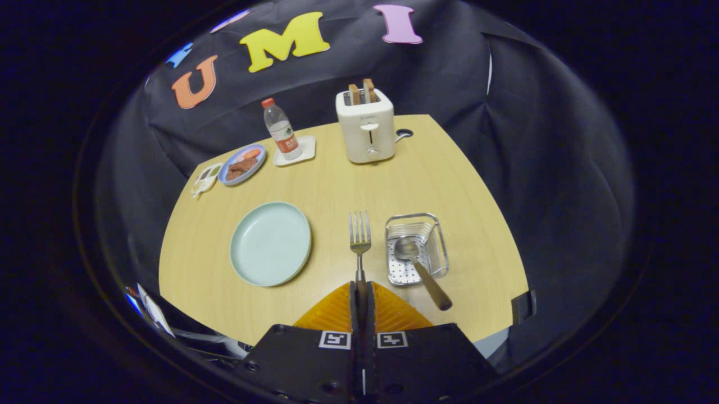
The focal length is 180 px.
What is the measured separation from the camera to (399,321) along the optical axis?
0.264 feet

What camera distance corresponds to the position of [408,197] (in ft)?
1.264

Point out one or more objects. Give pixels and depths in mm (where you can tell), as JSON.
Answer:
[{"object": "pale green plate", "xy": [271, 243], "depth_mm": 343}, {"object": "small dish", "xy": [206, 178]}, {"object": "white toaster", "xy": [368, 128], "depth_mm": 344}, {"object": "wire cutlery holder", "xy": [400, 271]}, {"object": "water bottle", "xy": [281, 130]}, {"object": "fork", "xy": [359, 235]}]

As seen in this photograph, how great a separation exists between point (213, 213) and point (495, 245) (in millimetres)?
753

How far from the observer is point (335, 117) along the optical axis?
27.25 inches

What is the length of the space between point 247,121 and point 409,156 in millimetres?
741

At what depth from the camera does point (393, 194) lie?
393 millimetres

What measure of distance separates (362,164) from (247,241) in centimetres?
36.0

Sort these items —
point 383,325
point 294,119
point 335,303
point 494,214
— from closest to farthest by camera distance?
point 383,325, point 335,303, point 494,214, point 294,119

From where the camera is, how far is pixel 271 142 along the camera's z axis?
0.614 m

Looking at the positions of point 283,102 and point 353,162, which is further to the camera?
point 283,102

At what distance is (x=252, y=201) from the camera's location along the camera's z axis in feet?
1.410

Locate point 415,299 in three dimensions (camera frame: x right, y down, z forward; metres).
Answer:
(0.082, 0.175, 0.249)

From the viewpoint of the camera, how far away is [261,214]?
0.379 meters

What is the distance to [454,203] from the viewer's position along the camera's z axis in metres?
0.361

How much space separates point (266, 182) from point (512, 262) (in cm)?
65.3

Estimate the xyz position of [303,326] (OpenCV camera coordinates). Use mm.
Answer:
(-33, 76, 73)

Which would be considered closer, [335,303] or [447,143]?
[335,303]
